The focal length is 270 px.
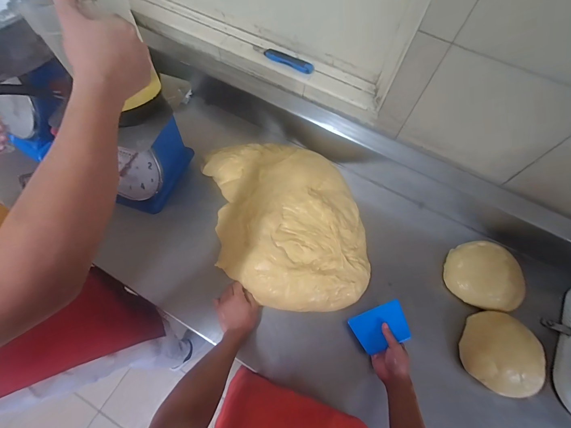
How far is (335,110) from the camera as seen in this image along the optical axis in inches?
31.71

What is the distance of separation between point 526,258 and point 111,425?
173.0 centimetres

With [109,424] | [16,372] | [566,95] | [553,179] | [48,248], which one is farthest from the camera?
[109,424]

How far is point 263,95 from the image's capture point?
0.86 m

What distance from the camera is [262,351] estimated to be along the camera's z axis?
641 millimetres

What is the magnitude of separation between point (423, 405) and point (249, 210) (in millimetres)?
617

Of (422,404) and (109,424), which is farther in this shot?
(109,424)

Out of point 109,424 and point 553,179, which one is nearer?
point 553,179

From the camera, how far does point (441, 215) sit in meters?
0.85

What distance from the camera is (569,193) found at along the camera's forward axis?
2.061ft

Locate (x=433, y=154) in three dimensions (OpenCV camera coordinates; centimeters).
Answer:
(40.5, -16.4, 74.9)

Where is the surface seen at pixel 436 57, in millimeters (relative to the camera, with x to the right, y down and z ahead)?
(314, -327, 571)

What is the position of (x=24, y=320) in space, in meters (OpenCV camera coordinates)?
(-0.258, 0.105, 0.271)

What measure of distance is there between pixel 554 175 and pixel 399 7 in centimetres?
51.6

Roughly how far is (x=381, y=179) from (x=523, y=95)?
0.37m

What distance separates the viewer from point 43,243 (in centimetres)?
27.4

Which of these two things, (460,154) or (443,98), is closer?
(443,98)

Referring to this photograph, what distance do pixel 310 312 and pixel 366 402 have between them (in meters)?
0.22

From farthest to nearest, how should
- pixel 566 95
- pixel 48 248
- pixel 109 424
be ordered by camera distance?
pixel 109 424 > pixel 566 95 > pixel 48 248

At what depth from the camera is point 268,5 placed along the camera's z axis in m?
0.74

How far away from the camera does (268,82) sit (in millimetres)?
846

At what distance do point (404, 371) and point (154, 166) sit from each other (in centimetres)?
76.6

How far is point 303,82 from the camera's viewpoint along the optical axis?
782 millimetres
